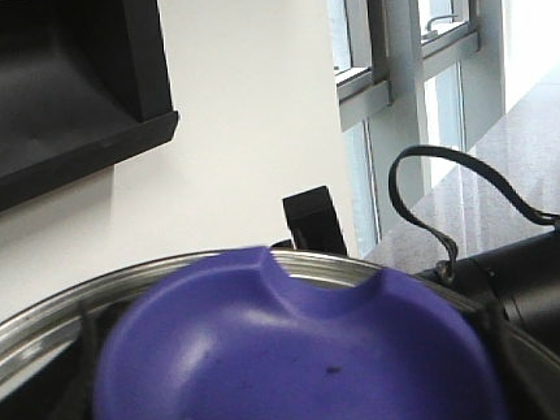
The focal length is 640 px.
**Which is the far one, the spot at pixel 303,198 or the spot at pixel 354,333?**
It would be the spot at pixel 303,198.

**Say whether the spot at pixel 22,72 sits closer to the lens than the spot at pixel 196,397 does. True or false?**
False

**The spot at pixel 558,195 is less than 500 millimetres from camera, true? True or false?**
False

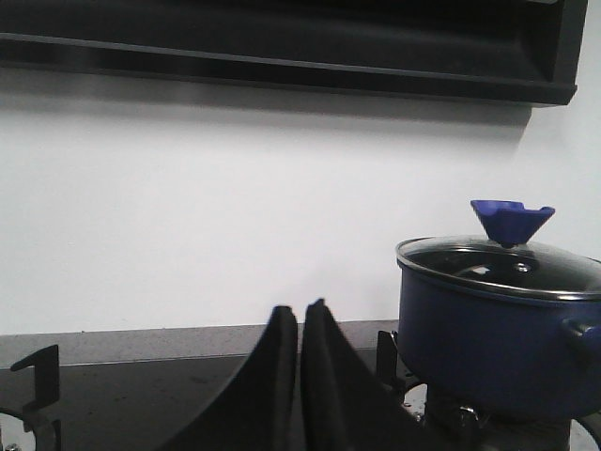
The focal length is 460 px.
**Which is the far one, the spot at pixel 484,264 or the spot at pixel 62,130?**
It would be the spot at pixel 62,130.

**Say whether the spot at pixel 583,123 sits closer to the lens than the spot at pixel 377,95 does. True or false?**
False

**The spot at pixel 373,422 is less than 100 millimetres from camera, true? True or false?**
True

